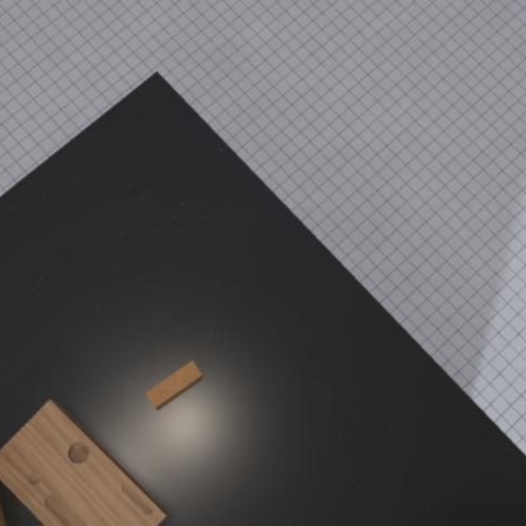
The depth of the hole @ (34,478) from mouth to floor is 0.004 meters.
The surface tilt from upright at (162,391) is 90°.
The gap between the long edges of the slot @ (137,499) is 0.010 meters.
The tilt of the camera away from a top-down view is 15°.
